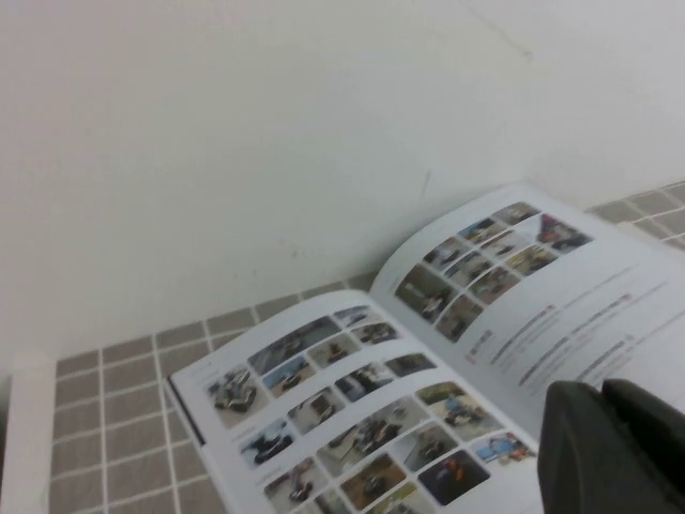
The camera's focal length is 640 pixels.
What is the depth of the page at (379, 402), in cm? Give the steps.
Real size ~ 25.6 cm
Opposite edges: (176, 402), (489, 402)
Size in the image = 489 - 176 = 313 px
Distance from the camera = focal length * real size / size in the image = 640 * 25.6 / 313 = 52.3 cm
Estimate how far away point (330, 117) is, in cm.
55.1
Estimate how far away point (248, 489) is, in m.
0.459
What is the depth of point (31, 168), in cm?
48.4
